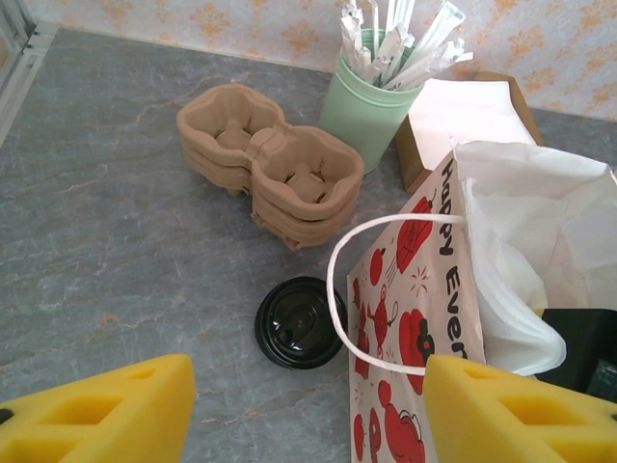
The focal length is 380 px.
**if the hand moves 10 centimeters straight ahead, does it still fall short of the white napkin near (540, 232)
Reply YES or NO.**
YES

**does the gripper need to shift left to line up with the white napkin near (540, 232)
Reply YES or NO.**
NO

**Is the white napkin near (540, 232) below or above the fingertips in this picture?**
above

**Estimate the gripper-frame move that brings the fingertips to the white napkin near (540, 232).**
right 18.0 centimeters / down 5.6 centimeters / forward 19.7 centimeters

